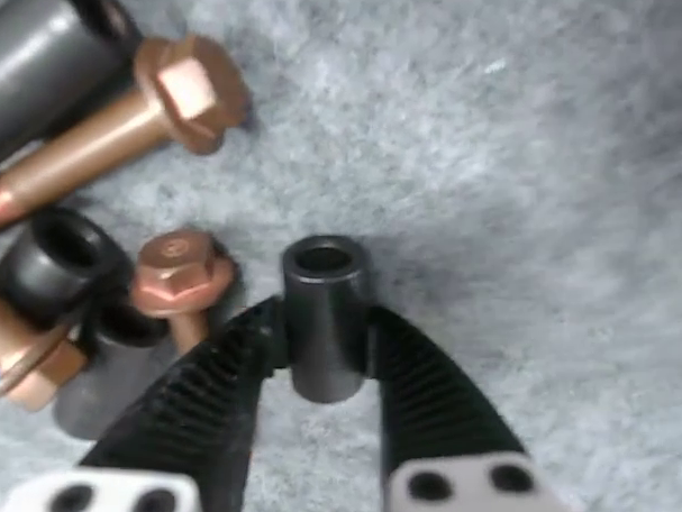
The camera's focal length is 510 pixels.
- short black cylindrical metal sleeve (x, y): <326, 293>
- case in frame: No.
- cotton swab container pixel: Not in view.
